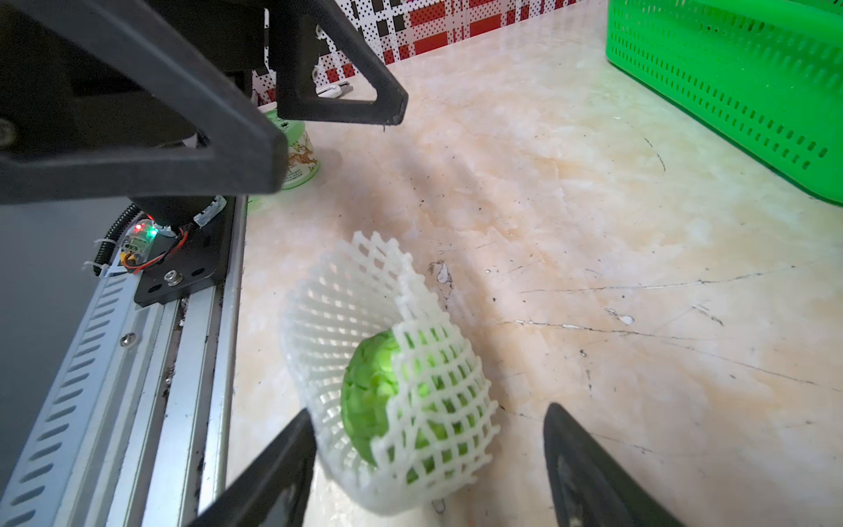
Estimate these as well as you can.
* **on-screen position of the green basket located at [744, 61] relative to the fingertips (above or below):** above
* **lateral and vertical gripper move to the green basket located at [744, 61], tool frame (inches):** right 9, up 4
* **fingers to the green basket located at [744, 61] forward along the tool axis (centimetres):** 20
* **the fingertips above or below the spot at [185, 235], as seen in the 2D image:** below
